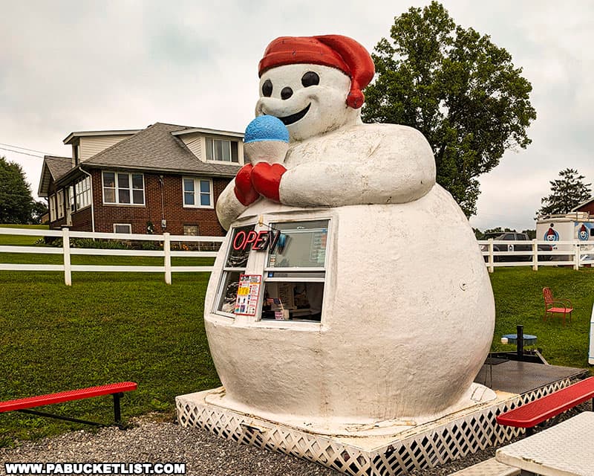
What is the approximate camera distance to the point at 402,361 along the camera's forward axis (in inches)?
182

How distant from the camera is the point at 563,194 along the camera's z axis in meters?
57.0

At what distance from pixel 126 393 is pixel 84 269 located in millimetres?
5401

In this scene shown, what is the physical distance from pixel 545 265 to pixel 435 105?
7.52 metres

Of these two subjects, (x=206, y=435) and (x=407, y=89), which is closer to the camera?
(x=206, y=435)

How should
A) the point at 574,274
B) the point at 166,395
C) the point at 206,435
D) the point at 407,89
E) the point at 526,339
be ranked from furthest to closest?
the point at 407,89 → the point at 574,274 → the point at 526,339 → the point at 166,395 → the point at 206,435

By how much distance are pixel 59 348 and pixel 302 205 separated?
4666 millimetres

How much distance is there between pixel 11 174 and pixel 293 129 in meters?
60.2

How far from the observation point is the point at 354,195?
16.0 feet

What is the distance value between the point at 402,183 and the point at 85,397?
3.48 metres

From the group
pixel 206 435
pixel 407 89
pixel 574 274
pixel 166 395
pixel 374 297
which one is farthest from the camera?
pixel 407 89

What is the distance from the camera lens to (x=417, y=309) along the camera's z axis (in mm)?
4672

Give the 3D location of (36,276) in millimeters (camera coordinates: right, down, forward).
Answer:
(-5759, 844, 12758)

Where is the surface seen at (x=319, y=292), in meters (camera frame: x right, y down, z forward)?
(0.24, 0.58, 6.10)

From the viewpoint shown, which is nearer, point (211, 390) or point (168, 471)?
point (168, 471)

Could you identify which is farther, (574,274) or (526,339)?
(574,274)

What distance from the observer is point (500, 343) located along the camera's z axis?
1056cm

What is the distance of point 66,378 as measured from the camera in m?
6.96

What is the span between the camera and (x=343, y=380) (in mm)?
4660

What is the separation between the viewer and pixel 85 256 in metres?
19.3

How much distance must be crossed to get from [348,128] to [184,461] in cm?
332

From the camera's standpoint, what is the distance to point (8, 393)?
21.0 feet

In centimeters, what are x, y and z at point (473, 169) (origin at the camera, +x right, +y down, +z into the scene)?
(727, -283, 2384)
